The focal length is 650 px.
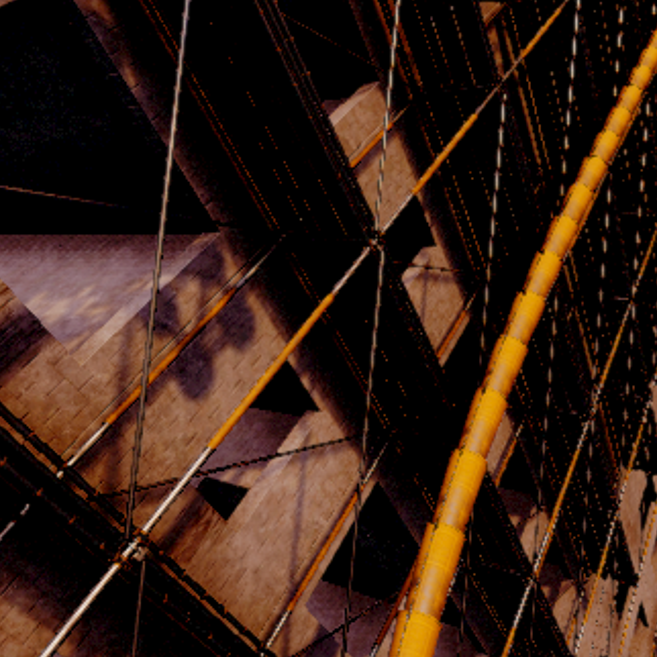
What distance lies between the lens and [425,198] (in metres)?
11.5

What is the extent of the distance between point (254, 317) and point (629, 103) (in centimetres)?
959

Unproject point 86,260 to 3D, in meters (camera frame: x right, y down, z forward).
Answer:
(-3.38, -1.02, 10.32)

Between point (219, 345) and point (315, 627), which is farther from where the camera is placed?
point (315, 627)

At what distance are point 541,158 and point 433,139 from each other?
15.6ft

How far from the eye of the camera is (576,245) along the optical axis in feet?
52.3

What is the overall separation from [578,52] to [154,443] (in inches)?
430

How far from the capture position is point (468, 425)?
8.25 metres

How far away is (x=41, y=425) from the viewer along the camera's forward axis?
270 inches

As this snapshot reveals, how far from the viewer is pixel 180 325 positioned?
7899 mm

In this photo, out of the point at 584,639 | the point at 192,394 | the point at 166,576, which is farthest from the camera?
the point at 584,639

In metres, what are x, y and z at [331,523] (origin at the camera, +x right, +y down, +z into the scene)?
(0.13, 2.95, 10.21)

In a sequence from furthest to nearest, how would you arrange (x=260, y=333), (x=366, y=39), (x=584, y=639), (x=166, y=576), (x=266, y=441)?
1. (x=584, y=639)
2. (x=266, y=441)
3. (x=366, y=39)
4. (x=260, y=333)
5. (x=166, y=576)

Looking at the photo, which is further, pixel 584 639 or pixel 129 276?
pixel 584 639

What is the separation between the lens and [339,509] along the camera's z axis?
10.3 metres

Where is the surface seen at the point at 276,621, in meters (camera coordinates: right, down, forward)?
(-0.62, 4.03, 9.49)

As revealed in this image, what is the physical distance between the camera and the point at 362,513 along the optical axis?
45.3ft

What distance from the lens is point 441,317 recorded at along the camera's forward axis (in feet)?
40.0

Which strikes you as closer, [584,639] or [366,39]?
[366,39]

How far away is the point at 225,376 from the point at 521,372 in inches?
350

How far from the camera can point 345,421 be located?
404 inches

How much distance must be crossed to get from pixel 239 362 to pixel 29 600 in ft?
10.5

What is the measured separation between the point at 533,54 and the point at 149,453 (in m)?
10.9
